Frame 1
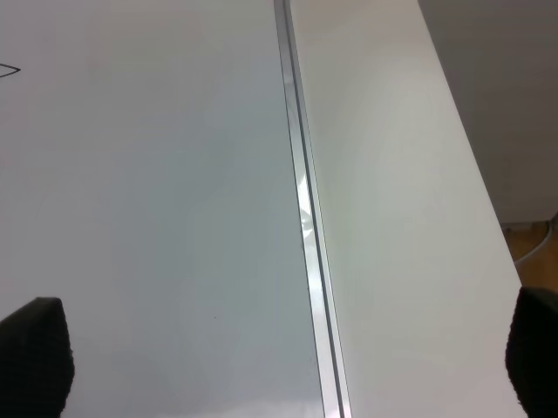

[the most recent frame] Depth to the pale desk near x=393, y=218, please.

46.0cm

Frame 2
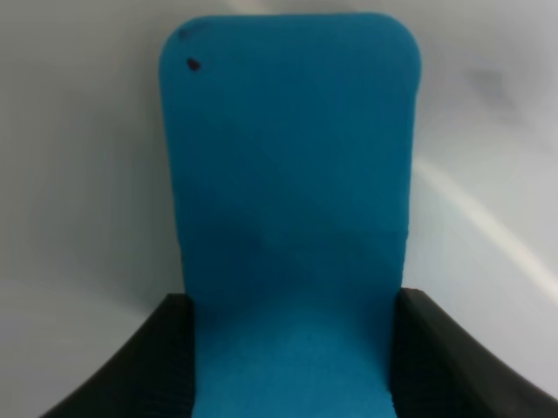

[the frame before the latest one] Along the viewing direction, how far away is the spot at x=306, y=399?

36.3cm

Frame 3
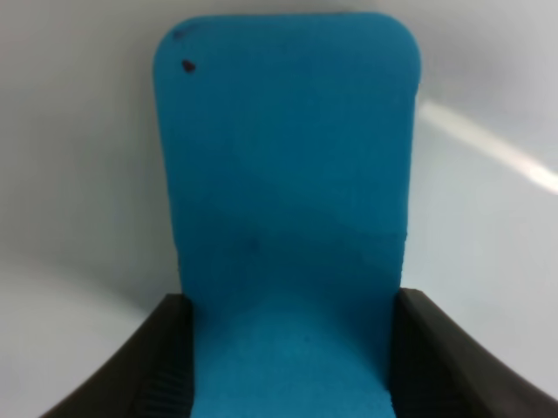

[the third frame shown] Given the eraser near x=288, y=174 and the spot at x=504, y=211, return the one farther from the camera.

the spot at x=504, y=211

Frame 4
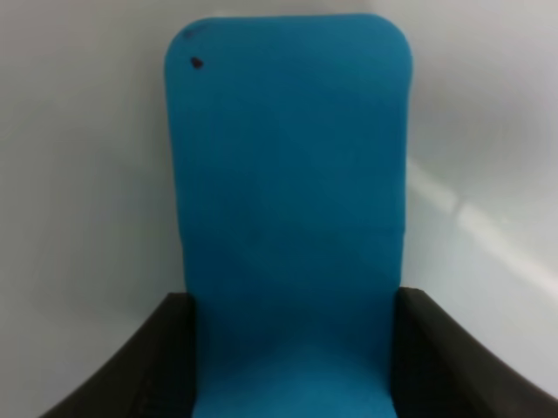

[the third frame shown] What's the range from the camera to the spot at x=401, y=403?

11.4cm

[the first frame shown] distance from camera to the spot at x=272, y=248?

42.8cm

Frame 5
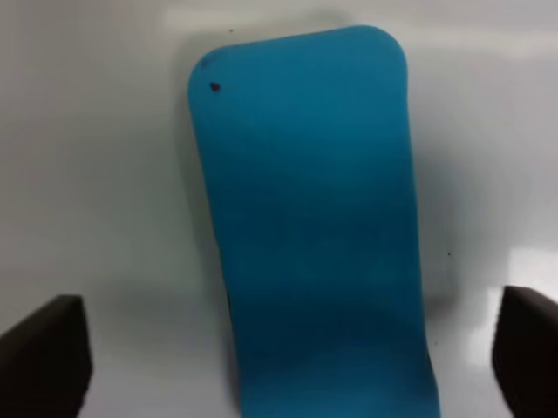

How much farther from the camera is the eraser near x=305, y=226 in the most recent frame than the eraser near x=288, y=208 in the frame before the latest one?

2.5cm

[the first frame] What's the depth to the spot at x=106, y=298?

39.1cm

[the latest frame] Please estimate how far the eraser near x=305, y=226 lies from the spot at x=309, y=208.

0.5cm

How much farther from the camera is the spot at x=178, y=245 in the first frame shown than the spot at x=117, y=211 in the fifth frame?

26.9cm

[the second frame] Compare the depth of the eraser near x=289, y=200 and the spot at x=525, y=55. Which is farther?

the spot at x=525, y=55

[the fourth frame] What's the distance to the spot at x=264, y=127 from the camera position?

10.8cm

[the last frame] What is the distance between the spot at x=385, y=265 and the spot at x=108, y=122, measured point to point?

8.5cm

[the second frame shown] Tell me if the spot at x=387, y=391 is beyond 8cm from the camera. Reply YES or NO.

YES

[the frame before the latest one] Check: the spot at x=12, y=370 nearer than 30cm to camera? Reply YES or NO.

YES

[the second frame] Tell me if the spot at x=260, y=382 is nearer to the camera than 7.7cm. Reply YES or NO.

NO

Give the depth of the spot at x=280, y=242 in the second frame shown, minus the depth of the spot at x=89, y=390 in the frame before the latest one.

3.2cm

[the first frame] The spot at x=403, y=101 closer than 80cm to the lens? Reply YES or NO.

YES

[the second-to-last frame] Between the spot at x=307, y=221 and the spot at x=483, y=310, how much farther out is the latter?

3.0cm

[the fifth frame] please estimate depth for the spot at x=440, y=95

14.3cm

